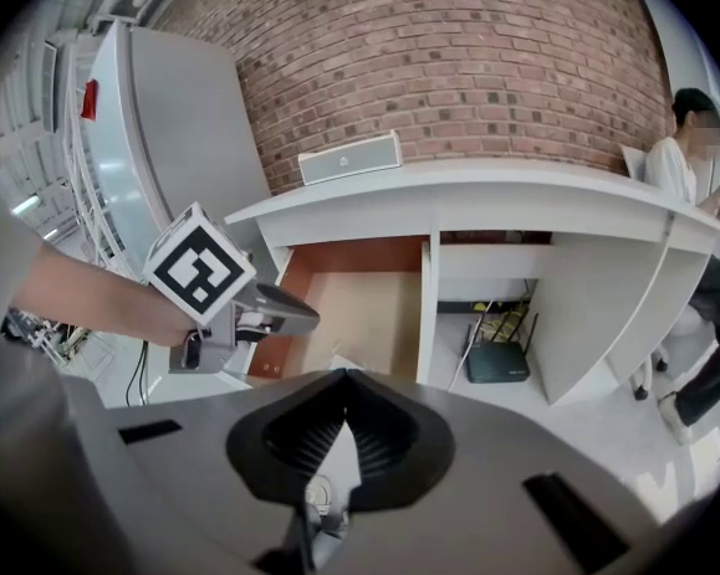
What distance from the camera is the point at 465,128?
19.87 inches

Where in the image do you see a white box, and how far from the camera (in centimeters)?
(350, 158), 36.8 centimeters

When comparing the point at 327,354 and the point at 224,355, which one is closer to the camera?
the point at 224,355

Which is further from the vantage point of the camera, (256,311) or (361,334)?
(361,334)

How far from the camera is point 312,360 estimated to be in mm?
370

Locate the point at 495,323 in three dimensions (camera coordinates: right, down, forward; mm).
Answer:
(686, 188, 842)

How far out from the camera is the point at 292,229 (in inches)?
12.25

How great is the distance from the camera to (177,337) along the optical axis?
0.407 feet

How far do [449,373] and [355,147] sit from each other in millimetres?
865

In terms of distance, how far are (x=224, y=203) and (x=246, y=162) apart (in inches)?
9.21

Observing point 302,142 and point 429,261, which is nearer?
point 429,261

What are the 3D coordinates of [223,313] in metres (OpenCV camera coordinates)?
(-0.116, 0.024, 0.137)

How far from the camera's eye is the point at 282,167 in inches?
29.27

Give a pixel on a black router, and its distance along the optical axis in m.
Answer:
(496, 362), 0.676 m

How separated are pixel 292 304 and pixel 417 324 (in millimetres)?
237

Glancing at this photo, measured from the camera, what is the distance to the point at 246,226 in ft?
2.123

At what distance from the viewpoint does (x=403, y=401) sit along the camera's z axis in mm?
72

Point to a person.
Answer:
[669,169]

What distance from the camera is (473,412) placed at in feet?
0.195

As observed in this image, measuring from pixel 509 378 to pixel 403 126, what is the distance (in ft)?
3.477
